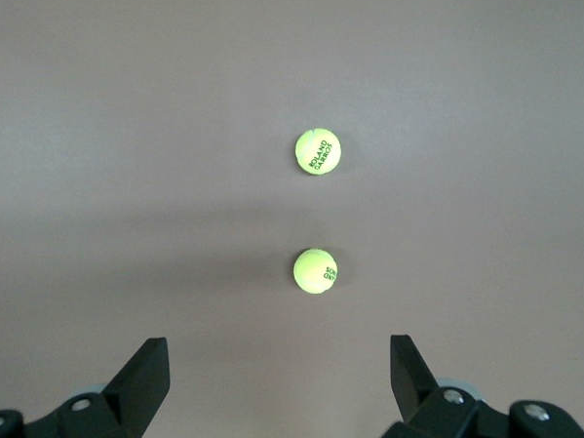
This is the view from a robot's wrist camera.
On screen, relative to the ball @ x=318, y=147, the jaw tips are lower.
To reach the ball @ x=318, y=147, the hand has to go right.
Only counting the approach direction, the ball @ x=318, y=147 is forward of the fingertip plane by 393 mm.
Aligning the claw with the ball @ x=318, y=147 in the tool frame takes 34 mm to the right and 98 mm up.
